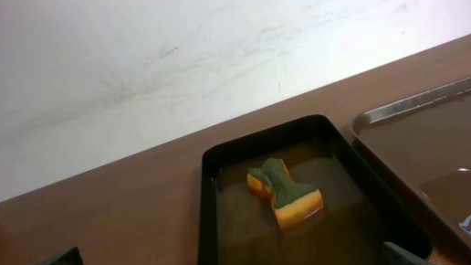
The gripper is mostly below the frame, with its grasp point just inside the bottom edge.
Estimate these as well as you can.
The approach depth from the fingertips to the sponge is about 0.199 m.
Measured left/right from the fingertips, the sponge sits 0.069 m right.
